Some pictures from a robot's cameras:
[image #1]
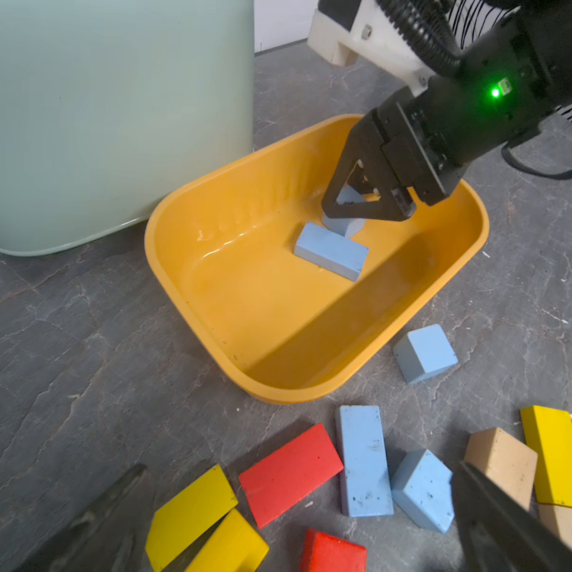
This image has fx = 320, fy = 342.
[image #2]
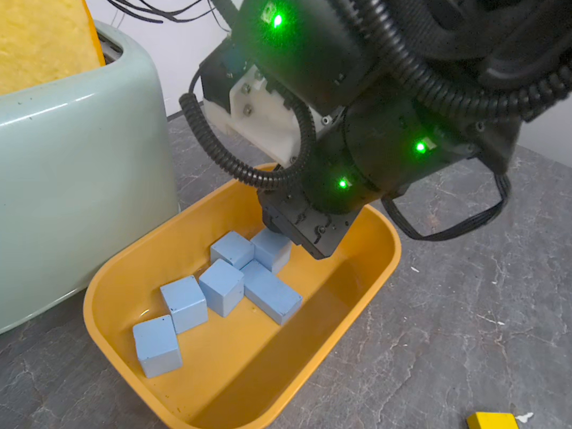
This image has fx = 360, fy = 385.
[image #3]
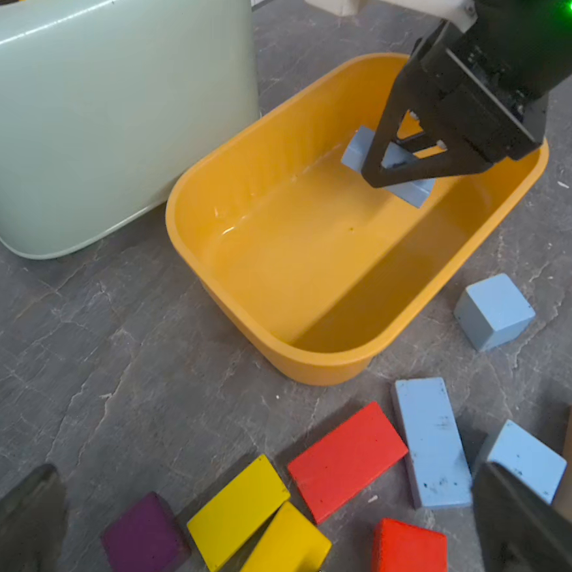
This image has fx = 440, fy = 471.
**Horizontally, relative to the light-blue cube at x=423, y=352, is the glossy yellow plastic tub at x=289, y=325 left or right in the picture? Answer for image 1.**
Left

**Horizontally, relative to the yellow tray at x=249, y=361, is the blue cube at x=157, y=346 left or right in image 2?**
Left

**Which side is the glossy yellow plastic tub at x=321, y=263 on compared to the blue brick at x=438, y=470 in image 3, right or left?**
Left

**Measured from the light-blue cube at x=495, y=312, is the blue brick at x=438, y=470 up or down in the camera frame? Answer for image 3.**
Down

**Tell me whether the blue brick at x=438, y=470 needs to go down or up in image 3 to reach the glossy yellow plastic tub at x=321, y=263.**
Up

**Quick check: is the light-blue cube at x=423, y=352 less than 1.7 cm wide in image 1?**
No

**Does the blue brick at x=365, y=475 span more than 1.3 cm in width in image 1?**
Yes

